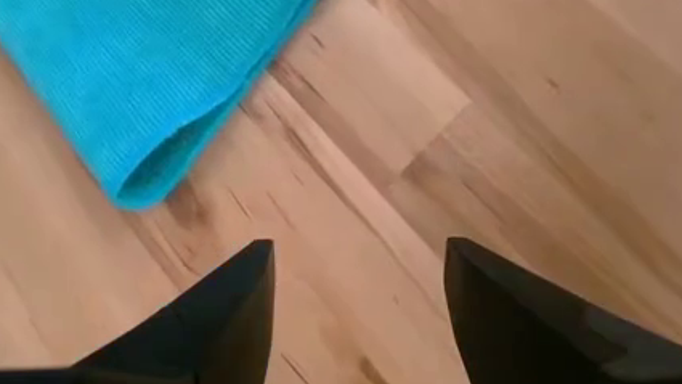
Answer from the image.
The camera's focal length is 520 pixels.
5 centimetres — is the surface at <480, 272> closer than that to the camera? No.
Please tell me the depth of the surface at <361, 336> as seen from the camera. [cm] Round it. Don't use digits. Nineteen centimetres.
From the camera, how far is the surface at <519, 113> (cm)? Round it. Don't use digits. Sixteen centimetres.
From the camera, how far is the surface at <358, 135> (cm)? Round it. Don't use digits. Nineteen centimetres.
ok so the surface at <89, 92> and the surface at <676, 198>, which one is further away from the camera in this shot The surface at <89, 92>.
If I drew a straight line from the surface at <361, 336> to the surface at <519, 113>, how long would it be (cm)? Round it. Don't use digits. Nine centimetres.
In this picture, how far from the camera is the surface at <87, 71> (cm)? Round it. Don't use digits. Twenty-three centimetres.
